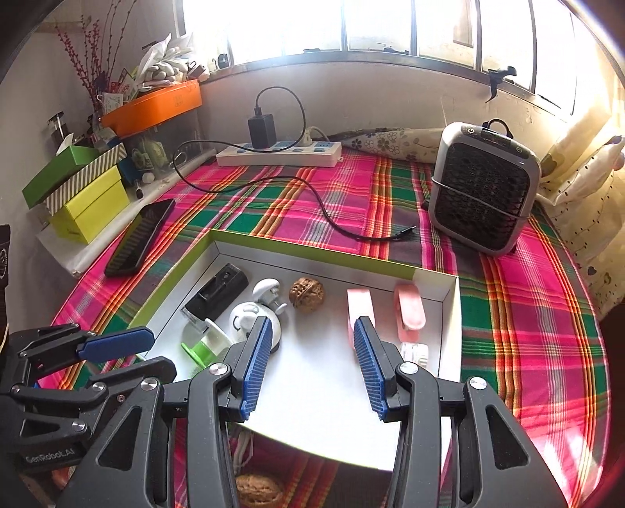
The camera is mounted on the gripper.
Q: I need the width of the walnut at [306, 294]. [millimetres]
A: Best guess: 28 millimetres.
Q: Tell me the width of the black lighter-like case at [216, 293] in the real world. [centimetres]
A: The black lighter-like case at [216, 293]: about 2.8 centimetres.
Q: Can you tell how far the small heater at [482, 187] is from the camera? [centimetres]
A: The camera is 18.9 centimetres from the small heater at [482, 187].
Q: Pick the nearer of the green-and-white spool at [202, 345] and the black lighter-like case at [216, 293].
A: The green-and-white spool is nearer.
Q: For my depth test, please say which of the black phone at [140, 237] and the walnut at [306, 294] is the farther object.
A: the black phone
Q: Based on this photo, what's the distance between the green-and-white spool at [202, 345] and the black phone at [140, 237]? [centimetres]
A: roughly 23.9 centimetres
